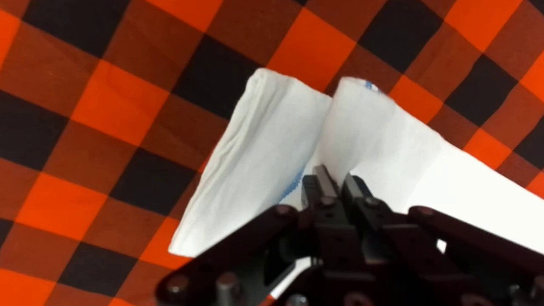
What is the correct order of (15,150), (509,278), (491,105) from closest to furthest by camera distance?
1. (509,278)
2. (15,150)
3. (491,105)

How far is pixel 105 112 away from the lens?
18.5 cm

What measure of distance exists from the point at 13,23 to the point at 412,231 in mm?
211

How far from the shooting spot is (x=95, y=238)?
214 millimetres

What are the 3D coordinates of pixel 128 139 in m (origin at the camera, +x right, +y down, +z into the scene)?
(-0.089, -0.009, 0.193)

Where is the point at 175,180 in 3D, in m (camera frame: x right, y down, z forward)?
(-0.065, 0.018, 0.208)

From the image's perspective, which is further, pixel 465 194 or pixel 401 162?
pixel 465 194

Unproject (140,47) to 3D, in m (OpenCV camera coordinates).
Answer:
(-0.074, -0.060, 0.175)

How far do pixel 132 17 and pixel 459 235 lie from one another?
0.185 m

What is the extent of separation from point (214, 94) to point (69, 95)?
0.082 m

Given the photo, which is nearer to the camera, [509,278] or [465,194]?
[509,278]

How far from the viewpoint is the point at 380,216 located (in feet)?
0.394

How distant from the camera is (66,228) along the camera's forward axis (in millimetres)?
208

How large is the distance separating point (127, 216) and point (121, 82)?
91 millimetres

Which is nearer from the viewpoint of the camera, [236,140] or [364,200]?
[364,200]

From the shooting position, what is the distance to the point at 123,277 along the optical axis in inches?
9.05

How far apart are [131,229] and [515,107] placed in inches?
11.40

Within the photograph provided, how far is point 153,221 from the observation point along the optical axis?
8.53 inches

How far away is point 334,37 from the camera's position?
190 mm

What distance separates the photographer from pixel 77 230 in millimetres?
210

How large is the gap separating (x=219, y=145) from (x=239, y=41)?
65 millimetres

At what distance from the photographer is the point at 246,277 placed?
0.310 feet

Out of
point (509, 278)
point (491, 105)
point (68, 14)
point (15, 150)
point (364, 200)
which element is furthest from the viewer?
point (491, 105)
